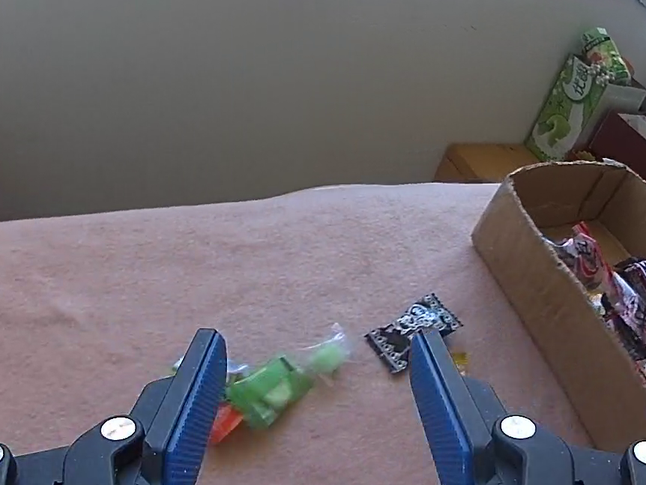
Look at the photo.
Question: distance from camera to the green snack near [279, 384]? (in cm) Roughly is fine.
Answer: About 21 centimeters

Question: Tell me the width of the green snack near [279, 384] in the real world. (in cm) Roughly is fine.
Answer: About 2 centimeters

